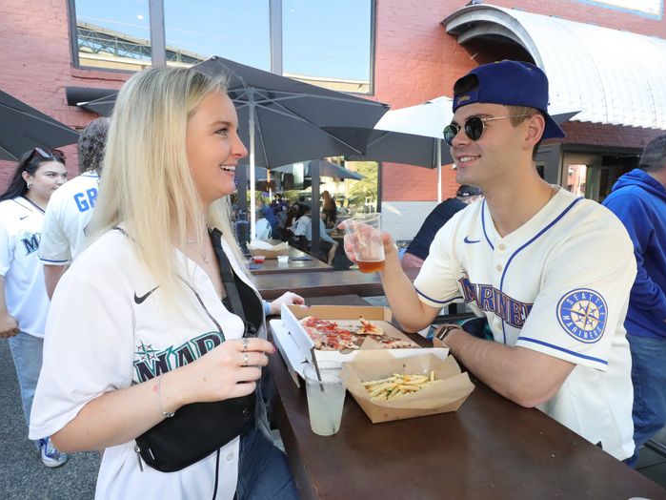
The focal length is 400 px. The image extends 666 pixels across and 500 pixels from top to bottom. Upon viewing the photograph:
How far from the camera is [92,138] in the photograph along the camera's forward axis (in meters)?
2.44

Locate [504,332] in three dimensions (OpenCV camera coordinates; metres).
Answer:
(0.68, 0.32, 1.58)

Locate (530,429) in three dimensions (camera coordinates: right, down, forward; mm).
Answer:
(547, 497, 1113)

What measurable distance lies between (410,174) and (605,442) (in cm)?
712

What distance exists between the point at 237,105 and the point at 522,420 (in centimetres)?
502

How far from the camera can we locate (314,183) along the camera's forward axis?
797cm

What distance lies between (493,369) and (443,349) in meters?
0.17

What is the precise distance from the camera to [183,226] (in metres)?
1.27

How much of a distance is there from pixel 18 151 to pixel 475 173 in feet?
17.2

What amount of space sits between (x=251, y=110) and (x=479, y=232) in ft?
13.0

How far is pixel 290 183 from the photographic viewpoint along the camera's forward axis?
8.24 metres

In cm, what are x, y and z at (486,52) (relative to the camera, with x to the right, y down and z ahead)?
(320, -410, 838)

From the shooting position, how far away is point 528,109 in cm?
165

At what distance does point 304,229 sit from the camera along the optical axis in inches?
320

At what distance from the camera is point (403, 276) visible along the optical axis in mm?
1870

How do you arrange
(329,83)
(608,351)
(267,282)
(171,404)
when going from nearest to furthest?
(171,404) < (608,351) < (267,282) < (329,83)

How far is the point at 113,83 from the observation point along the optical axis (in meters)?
6.67

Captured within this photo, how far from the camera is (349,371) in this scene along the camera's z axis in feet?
3.78

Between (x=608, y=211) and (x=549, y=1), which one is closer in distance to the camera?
(x=608, y=211)

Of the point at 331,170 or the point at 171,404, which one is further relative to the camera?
the point at 331,170

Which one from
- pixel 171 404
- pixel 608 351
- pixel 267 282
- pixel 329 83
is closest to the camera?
pixel 171 404

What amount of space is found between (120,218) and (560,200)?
154 centimetres
